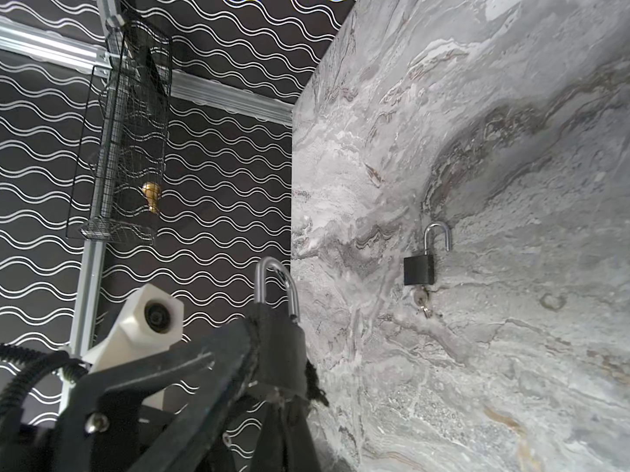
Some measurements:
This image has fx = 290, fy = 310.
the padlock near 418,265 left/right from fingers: right by 13.9 cm
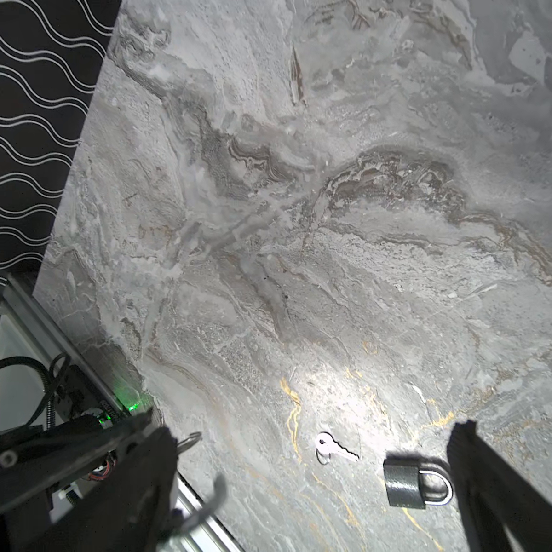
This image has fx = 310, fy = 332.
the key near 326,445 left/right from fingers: right by 1.5 cm
